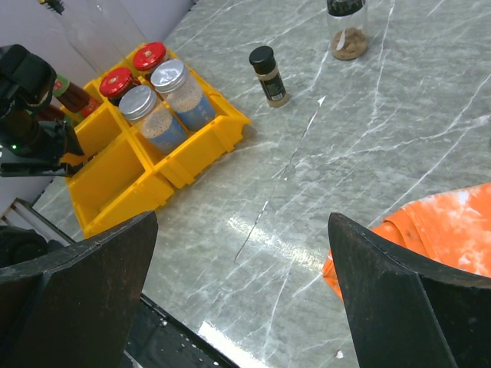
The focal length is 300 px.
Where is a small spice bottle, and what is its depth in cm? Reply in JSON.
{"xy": [173, 80], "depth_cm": 43.9}
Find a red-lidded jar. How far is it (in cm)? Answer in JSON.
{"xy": [120, 80], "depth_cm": 51.6}
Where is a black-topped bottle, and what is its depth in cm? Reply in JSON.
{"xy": [261, 57], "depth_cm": 46.9}
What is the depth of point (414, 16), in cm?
54.5
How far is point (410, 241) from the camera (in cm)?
32.0
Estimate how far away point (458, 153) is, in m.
0.400
